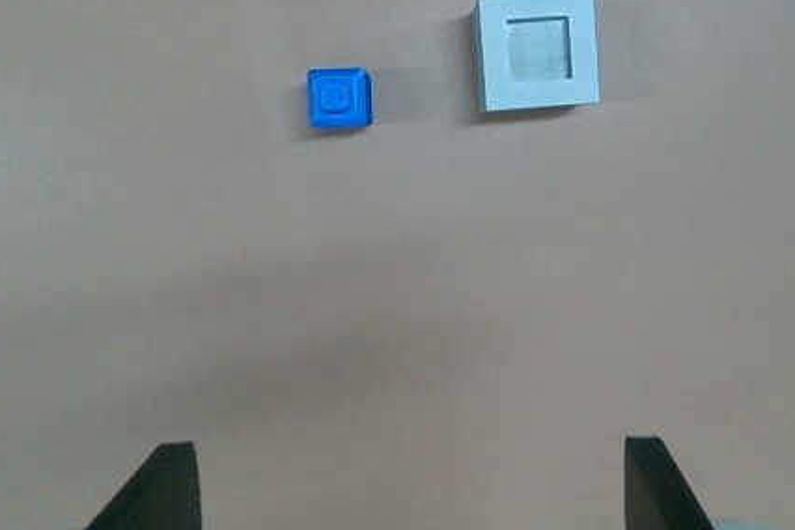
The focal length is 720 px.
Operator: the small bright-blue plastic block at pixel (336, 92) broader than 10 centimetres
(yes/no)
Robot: no
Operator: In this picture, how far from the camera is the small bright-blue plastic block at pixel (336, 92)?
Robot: 567 millimetres
